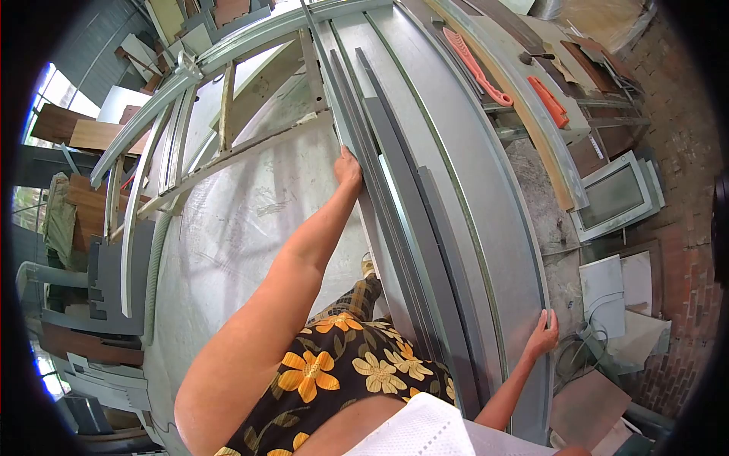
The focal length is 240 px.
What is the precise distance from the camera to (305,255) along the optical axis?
34.0 cm

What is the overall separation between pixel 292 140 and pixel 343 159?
3.543 feet

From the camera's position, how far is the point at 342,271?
129.9cm

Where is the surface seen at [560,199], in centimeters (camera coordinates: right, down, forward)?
(48.3, -7.7, 45.4)

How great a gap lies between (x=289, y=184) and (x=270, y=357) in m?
1.361

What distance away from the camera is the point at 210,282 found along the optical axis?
50.53 inches

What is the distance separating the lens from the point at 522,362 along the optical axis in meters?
0.368

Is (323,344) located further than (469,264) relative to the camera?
No

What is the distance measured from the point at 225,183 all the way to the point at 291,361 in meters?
1.585

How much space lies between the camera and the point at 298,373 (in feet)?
0.567

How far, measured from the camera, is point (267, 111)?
142.0 centimetres

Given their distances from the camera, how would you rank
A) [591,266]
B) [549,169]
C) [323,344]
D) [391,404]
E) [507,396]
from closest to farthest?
[391,404] → [323,344] → [507,396] → [549,169] → [591,266]

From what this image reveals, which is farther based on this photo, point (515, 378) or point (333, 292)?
point (333, 292)

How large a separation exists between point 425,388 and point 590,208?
71.11 inches

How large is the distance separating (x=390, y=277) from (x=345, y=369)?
0.284 meters

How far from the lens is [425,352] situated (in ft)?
1.470

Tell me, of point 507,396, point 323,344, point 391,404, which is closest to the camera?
point 391,404

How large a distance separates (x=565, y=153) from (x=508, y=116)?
51.7 cm

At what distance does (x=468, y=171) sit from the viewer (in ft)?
1.665

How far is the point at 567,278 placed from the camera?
1114 mm

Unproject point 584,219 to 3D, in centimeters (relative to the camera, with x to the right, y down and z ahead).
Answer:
(147.4, -6.8, 112.5)

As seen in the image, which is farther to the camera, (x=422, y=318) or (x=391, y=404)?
(x=422, y=318)

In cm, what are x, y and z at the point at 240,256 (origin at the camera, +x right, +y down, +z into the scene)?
(-82.6, 16.9, 130.8)
